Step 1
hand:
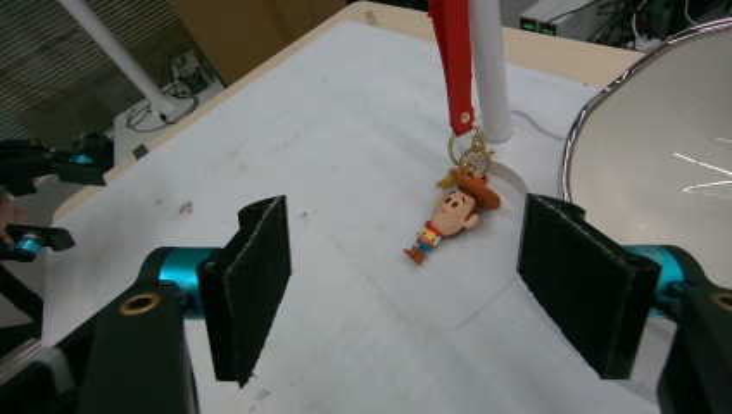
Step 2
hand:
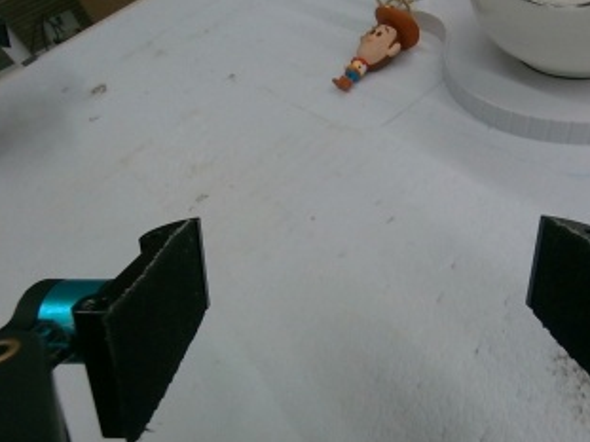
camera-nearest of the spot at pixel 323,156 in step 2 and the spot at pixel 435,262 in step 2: the spot at pixel 435,262 in step 2
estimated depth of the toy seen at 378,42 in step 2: 294 mm
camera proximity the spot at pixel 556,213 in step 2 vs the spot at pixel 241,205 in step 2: the spot at pixel 556,213 in step 2
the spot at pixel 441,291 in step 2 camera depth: 184 mm
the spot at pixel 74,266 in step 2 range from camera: 268 mm
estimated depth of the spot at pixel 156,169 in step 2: 310 mm
